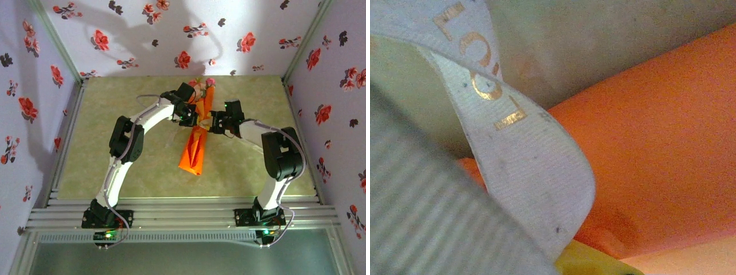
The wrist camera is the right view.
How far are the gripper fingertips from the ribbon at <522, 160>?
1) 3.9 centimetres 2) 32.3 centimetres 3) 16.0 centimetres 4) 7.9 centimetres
1) 3.9 centimetres
